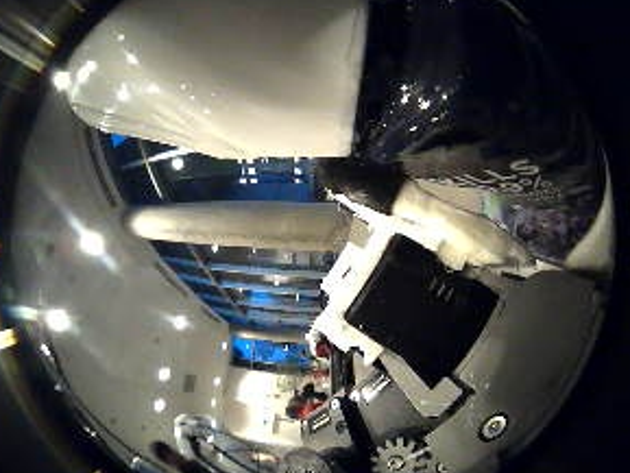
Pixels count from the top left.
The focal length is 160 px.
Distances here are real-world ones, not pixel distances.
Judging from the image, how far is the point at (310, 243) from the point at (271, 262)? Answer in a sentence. That's roughly 1.93 m.
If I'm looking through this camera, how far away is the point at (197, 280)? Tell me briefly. About 3.66 m.
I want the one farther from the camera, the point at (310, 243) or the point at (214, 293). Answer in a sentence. The point at (214, 293) is deeper.
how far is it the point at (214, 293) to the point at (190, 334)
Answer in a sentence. The distance is about 1.47 m.
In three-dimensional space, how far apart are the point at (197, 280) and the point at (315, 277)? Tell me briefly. Looks like 3.06 m.
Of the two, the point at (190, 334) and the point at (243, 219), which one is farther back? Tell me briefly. Probably the point at (190, 334).
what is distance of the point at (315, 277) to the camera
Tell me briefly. Looks like 3.65 m.
